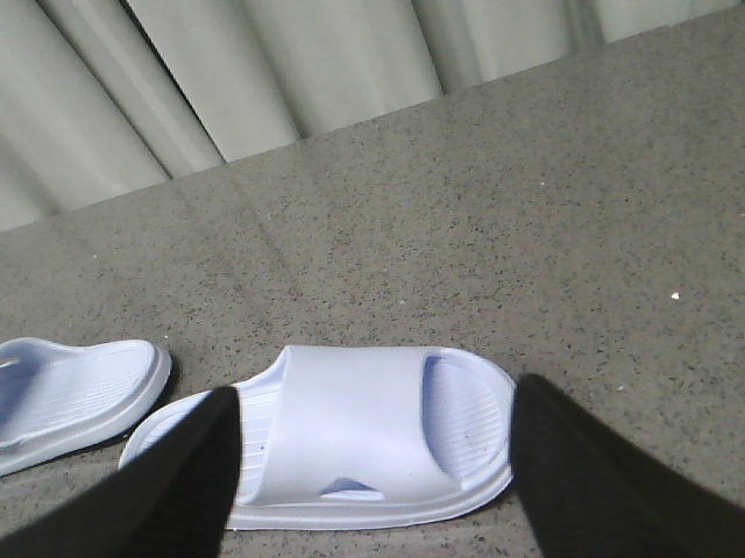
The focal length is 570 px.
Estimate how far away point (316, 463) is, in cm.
27.8
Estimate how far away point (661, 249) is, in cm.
36.4
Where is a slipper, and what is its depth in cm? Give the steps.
Pixel: (381, 436)
Edges: (369, 528), (372, 348)
Size in the image = √((372 - 369)² + (528 - 348)²) = 180 px
Physical size ≈ 9.3 cm
Depth = focal length · physical size / size in the image = 570 · 9.3 / 180 = 29.4 cm
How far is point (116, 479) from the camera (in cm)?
8.0
